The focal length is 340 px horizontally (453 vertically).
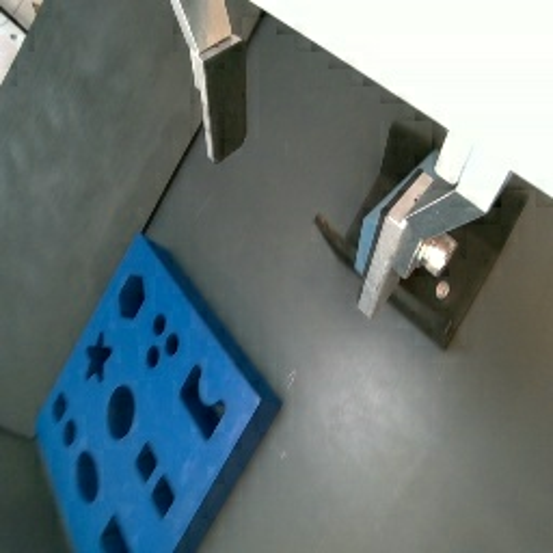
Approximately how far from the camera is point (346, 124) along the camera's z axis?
14.82 inches

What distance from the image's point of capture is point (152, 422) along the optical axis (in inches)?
13.59

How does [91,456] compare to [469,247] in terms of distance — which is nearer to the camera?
[469,247]

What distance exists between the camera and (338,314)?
1.103 feet

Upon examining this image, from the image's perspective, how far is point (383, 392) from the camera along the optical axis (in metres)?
0.304

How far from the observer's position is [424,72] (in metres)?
0.071

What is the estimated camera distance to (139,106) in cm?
44.5

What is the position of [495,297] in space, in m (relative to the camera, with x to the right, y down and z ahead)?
(0.189, 0.011, 0.280)

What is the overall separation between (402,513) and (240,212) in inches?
11.31

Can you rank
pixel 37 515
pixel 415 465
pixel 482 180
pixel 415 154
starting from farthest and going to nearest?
pixel 37 515
pixel 415 154
pixel 415 465
pixel 482 180

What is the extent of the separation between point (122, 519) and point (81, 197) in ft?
0.997

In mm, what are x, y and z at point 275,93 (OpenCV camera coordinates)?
(7, -177, 430)

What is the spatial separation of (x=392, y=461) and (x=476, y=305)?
0.123 meters

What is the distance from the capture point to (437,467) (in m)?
0.273

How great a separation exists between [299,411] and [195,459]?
0.104 meters

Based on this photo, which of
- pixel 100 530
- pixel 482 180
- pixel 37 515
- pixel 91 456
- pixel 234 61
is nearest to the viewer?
pixel 482 180

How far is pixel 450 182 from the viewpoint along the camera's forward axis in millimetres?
94

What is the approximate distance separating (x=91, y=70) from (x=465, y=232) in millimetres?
451

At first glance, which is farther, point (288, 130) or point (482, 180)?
point (288, 130)

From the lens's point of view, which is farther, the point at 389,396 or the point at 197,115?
the point at 197,115

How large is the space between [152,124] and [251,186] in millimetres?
158

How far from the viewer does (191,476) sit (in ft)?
1.026

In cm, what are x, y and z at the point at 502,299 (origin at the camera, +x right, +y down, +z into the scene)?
(19.3, 1.3, 27.8)
